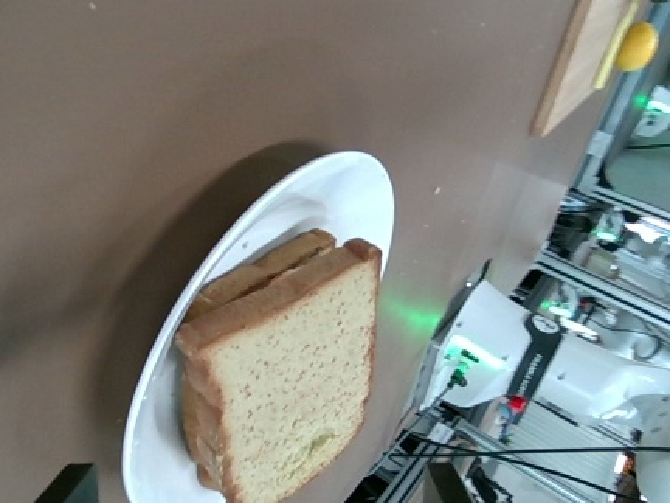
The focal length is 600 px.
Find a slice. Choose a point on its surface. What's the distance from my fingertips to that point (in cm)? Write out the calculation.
Where the fingertips would meet: at (261, 479), depth ≈ 16.4 cm
Slice: at (279, 360), depth ≈ 28.9 cm
Ahead = object depth - fingertip depth = 28.9 - 16.4 = 12.5 cm
Right of the fingertips ≈ 0.1 cm
Down from the fingertips ≈ -1.0 cm
Distance = √(ahead² + right² + down²) = √(12.5² + 0.1² + (-1.0)²) = 12.5 cm
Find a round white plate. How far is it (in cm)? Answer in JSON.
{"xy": [341, 194], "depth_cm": 34.1}
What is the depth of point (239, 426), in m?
0.286
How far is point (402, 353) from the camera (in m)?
0.729
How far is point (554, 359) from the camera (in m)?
0.822
